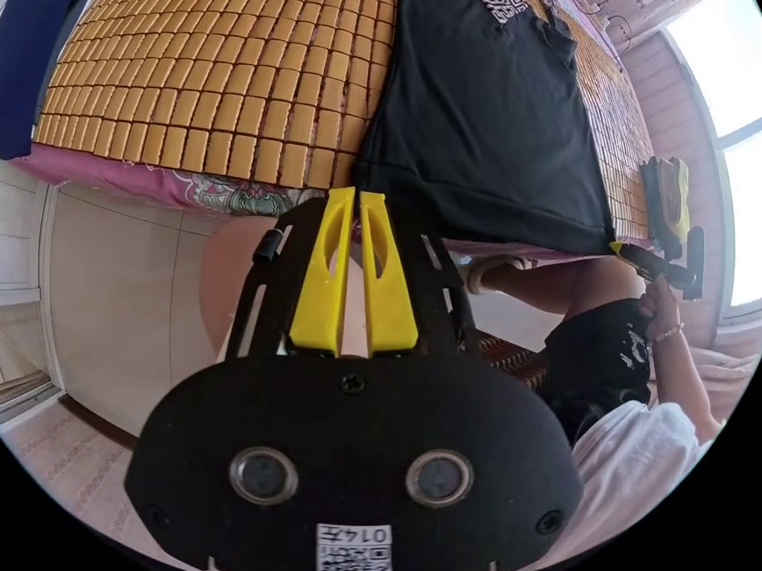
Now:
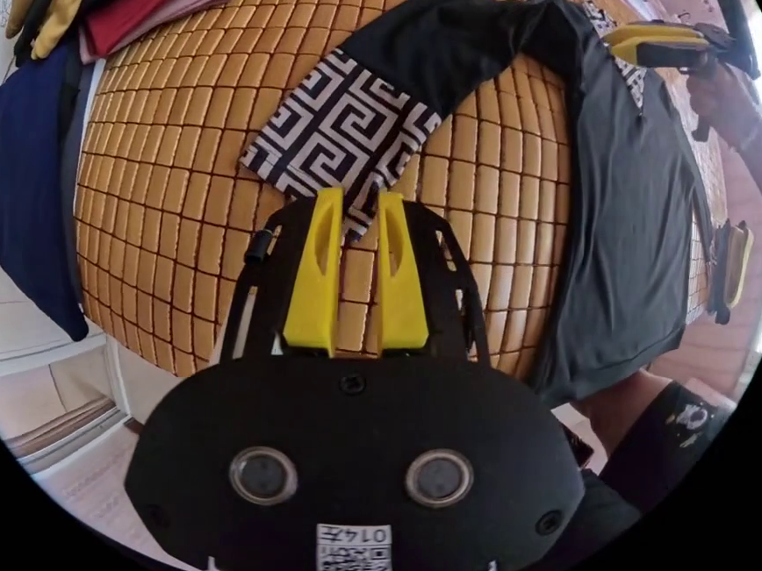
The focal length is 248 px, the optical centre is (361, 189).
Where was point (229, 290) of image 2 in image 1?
[163, 65]
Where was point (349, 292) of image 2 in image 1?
[241, 58]
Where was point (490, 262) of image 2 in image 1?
[344, 53]
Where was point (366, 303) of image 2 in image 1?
[251, 64]
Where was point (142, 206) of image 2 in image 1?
[119, 37]
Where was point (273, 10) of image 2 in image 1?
out of view
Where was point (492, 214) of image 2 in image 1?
[347, 31]
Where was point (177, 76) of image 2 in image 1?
out of view
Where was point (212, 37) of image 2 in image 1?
out of view
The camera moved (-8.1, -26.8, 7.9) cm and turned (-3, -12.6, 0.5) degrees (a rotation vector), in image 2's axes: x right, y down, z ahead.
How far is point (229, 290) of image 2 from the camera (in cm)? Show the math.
In image 1: (163, 65)
Lens distortion: too large to triangulate
Depth by eye ~ 20.0 cm
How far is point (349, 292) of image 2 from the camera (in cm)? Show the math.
In image 1: (241, 58)
Lens distortion: too large to triangulate
Depth by eye ~ 20.5 cm
